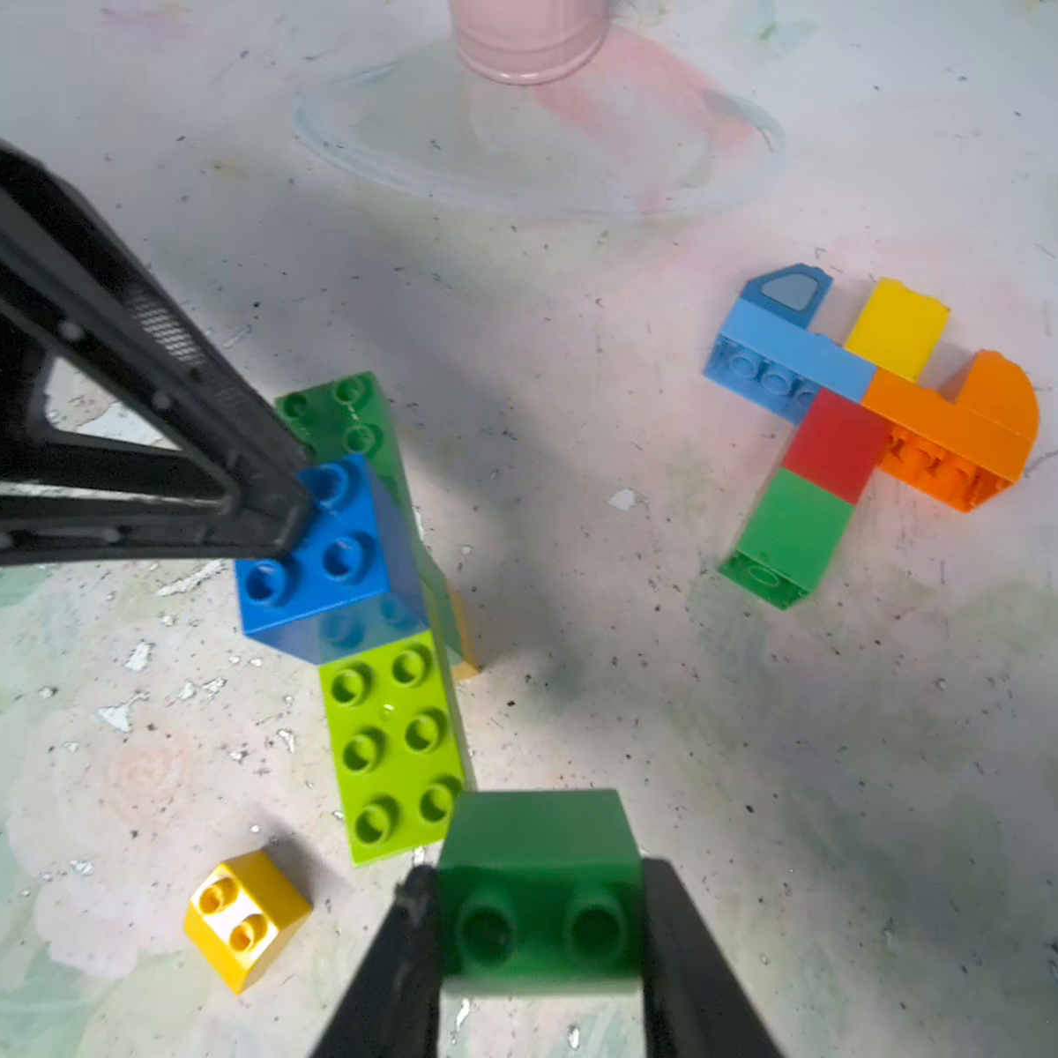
the small green brick located at (391, 703) width ... 2.9 cm
Euclidean the small green brick located at (391, 703)–the blue brick located at (332, 600) ... 3.1 cm
sensor-to-small green brick located at (391, 703) distance ... 14.1 cm
